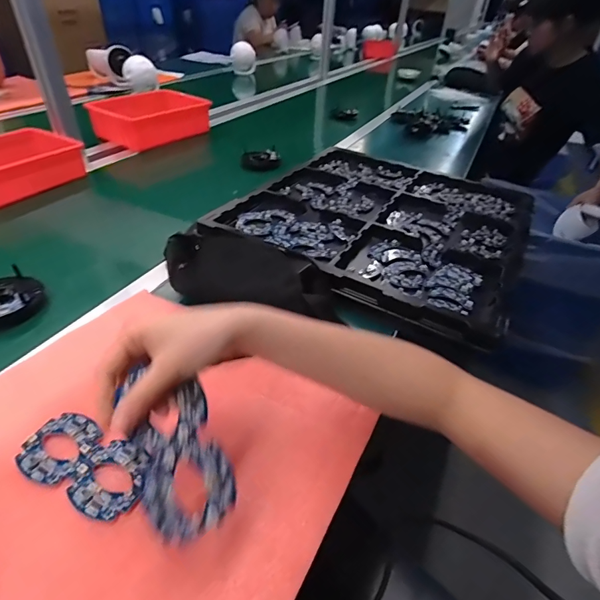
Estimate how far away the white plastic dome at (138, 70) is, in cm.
140.1
